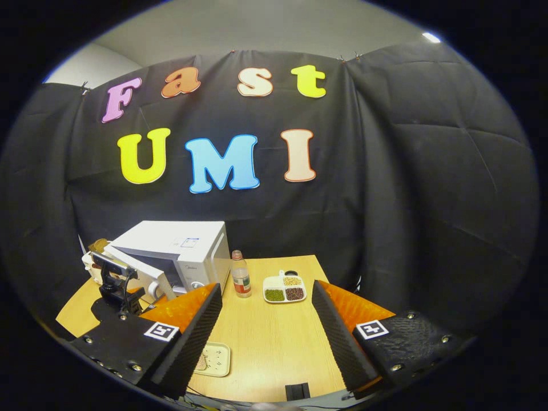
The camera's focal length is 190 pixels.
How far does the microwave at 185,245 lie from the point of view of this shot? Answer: It's roughly 50.5 centimetres from the lens.
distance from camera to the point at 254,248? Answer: That's 92.8 centimetres.
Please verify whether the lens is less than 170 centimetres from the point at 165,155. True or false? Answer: true
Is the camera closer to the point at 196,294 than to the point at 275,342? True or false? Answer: true
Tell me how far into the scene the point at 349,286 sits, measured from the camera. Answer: I'd say 104.1 centimetres.
